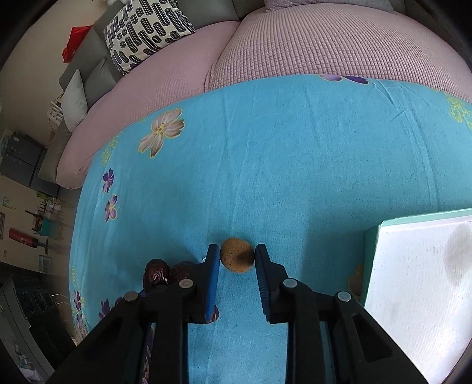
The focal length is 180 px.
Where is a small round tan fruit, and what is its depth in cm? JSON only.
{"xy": [237, 259], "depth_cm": 12.2}
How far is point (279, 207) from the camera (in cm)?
13.4
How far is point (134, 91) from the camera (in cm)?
37.7
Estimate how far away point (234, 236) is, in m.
0.14
